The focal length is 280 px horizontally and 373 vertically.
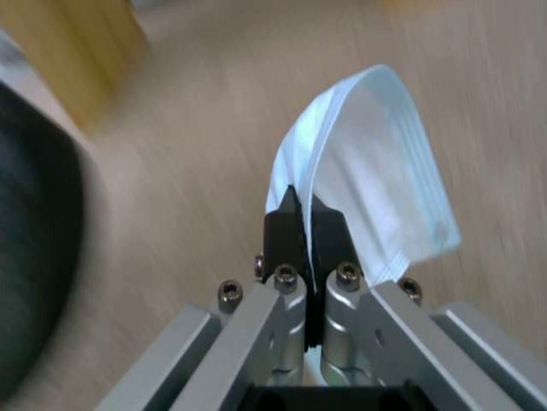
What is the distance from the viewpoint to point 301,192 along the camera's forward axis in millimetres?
134

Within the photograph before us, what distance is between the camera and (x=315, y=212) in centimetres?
12.5

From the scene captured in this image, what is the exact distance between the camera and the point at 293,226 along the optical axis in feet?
0.389
